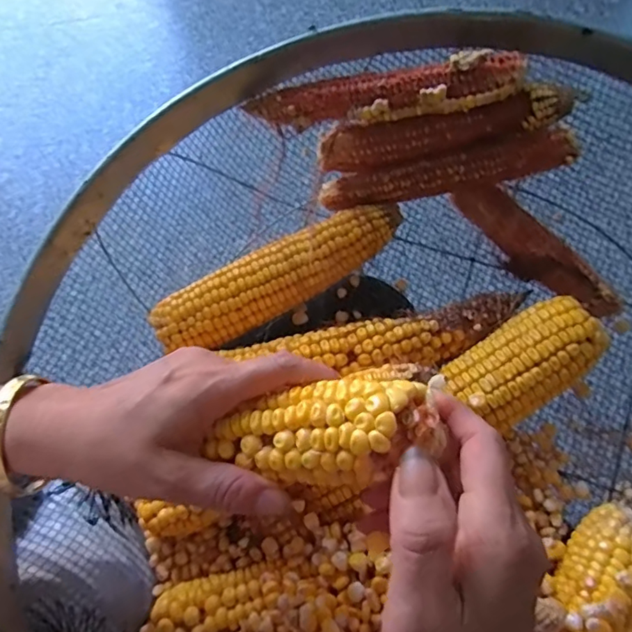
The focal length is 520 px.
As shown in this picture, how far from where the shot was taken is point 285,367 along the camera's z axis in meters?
0.24

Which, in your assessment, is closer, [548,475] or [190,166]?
[548,475]

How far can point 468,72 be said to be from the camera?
0.32 m

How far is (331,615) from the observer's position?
0.28 metres

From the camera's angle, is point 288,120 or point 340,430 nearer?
point 340,430

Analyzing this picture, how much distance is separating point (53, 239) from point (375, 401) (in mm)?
236

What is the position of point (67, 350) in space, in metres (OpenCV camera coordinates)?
(-0.166, 0.023, 0.345)

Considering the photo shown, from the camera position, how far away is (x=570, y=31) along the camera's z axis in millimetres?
317

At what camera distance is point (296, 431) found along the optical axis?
0.758 ft

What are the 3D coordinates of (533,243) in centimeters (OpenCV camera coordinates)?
(14.6, -4.8, 34.8)

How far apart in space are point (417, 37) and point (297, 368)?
0.820 ft

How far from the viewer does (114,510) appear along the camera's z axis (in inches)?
13.88

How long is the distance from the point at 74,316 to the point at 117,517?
0.14 m

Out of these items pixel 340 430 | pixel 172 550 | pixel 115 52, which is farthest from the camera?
pixel 115 52

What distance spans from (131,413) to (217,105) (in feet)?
0.74

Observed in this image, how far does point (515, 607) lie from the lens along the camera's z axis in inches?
7.23

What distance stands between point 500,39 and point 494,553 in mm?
307

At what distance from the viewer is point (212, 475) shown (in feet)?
0.76

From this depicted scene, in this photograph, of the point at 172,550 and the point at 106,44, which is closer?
the point at 172,550

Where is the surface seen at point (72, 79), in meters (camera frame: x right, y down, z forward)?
(-0.431, -0.419, 0.918)

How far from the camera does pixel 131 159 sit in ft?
1.14

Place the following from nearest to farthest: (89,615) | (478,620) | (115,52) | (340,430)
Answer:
(478,620) → (340,430) → (89,615) → (115,52)

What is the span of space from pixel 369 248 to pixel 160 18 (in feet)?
2.81
